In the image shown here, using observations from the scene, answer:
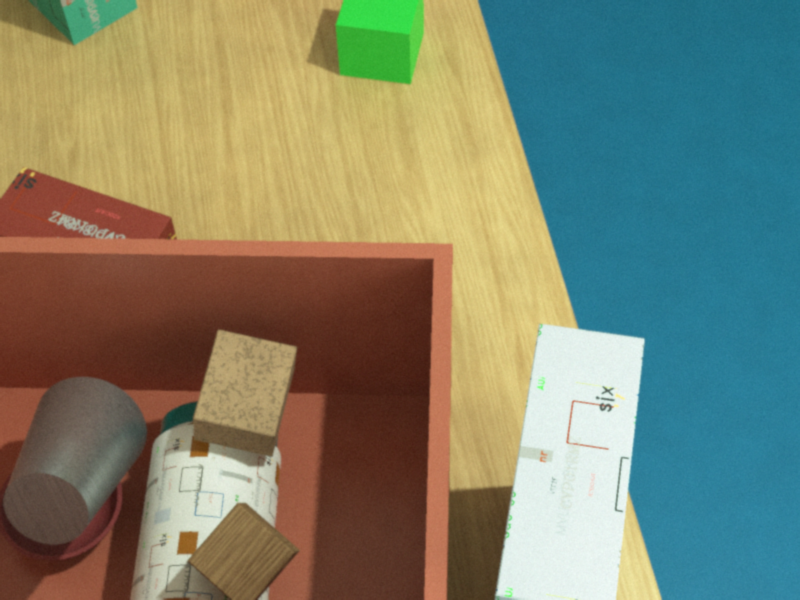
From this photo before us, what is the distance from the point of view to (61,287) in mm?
899

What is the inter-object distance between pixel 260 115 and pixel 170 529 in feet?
1.34

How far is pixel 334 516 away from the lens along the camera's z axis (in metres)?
0.95

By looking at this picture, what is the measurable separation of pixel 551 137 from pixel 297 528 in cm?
122.1

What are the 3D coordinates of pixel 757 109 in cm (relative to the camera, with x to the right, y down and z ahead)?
(52.5, -28.0, 208.5)

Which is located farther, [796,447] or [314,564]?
[796,447]

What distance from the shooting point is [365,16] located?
1124 millimetres

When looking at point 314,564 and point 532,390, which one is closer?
point 532,390

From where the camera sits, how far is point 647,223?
1.98 meters

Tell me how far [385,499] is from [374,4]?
0.41 metres

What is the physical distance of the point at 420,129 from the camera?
1136 millimetres

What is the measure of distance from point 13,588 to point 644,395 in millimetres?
1064

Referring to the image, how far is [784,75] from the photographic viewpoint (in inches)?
83.47

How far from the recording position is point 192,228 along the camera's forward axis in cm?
108.7

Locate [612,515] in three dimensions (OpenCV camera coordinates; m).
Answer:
(0.109, 0.110, 0.726)

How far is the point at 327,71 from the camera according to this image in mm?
1173
